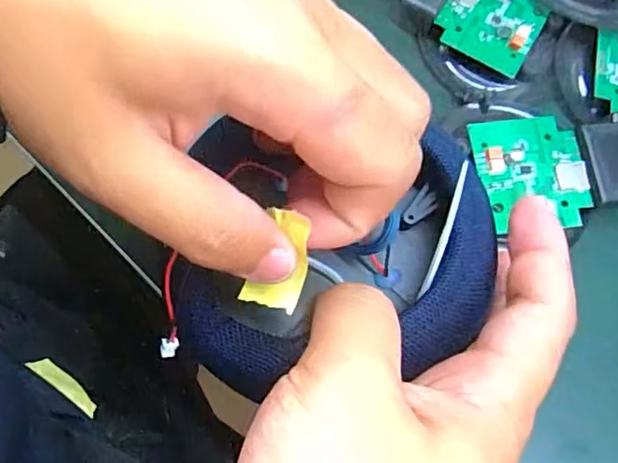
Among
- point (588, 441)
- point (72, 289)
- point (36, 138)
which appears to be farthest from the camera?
point (72, 289)

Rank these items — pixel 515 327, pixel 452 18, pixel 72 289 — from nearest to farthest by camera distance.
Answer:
pixel 515 327 < pixel 452 18 < pixel 72 289

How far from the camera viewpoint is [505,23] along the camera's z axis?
335 millimetres

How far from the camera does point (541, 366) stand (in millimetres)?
176

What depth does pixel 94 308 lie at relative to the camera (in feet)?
1.352

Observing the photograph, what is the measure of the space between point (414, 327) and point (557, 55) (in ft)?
0.740

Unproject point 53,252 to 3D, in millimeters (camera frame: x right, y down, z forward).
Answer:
(-201, 17, 412)

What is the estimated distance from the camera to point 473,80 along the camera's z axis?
0.330 meters

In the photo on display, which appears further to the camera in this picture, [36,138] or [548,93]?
[548,93]

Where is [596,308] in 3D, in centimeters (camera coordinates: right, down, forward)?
(14.1, 3.8, 30.5)

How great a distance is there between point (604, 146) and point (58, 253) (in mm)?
363

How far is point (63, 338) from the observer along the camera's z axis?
0.393m

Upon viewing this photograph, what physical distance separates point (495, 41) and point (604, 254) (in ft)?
0.422

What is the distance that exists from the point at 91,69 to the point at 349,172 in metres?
0.069

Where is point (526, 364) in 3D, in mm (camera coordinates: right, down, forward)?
(61, 38, 173)

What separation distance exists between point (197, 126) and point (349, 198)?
1.81 inches

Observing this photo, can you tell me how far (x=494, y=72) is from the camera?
329 mm

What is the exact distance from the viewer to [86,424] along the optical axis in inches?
14.55

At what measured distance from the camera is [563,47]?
342mm

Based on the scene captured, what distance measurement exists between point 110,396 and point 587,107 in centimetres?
35.6

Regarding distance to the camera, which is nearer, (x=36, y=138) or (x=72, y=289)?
(x=36, y=138)

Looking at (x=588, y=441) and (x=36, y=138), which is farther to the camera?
(x=588, y=441)

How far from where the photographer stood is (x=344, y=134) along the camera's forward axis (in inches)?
5.49
